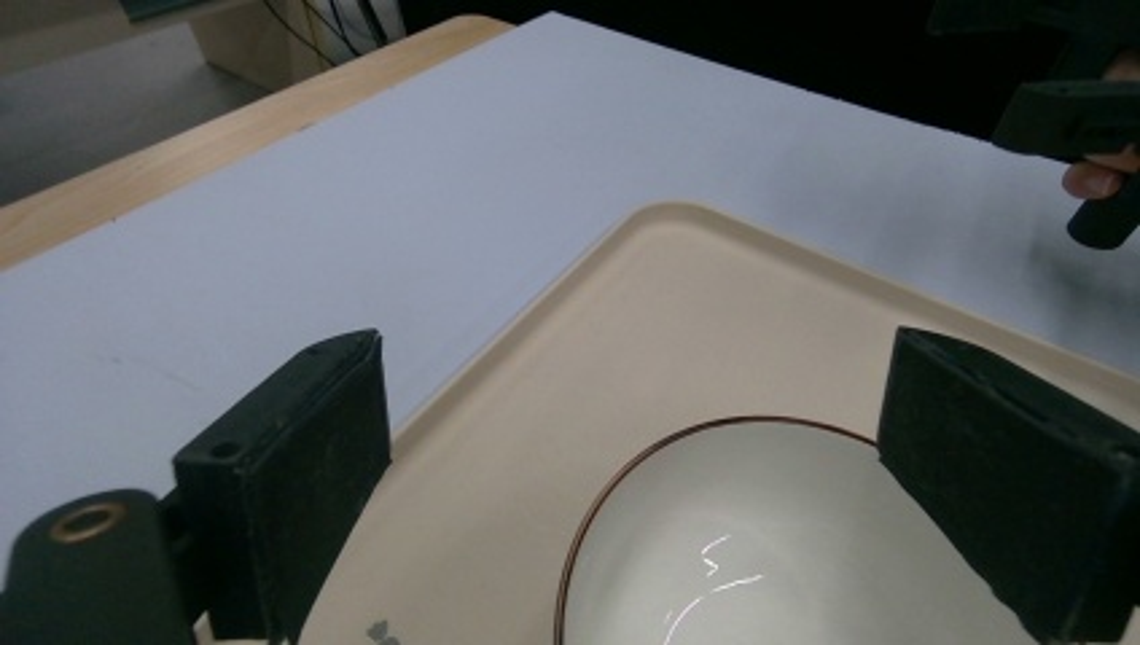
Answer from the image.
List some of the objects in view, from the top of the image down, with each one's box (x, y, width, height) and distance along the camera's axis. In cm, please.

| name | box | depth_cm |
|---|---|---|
| beige tray | [301, 204, 839, 441] | 27.5 |
| white bowl | [557, 417, 475, 228] | 17.1 |

